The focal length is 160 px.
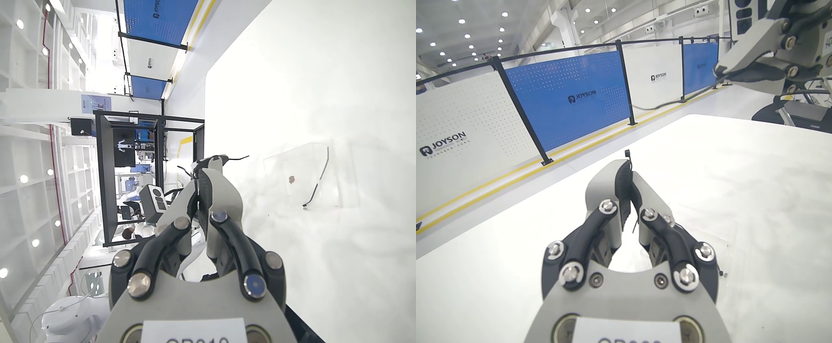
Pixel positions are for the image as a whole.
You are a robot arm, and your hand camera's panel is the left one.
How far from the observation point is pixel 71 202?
4.44 metres

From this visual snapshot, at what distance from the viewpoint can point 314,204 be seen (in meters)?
0.24

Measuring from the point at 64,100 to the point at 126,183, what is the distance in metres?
2.06

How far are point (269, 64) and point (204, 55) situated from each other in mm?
2105

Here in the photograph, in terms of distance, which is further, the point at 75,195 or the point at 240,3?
the point at 75,195

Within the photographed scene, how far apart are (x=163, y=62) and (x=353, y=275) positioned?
3459 mm

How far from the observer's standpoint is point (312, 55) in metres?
0.23

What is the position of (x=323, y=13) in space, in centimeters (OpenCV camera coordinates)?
(18.2, -23.7, 20.4)

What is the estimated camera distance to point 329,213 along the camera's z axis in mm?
220

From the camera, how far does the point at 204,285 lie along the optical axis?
0.06 metres

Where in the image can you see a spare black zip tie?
[314,191]

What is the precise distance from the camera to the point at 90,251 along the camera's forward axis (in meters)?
4.50

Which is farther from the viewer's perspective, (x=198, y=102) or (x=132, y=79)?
(x=132, y=79)

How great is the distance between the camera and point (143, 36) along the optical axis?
216.4 cm

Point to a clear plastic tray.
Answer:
[292,150]

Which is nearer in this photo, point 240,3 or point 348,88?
point 348,88

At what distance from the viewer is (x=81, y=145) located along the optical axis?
13.890ft

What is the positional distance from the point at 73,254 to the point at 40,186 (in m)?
1.89

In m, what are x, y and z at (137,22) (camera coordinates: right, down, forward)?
(-0.873, -1.976, 1.958)
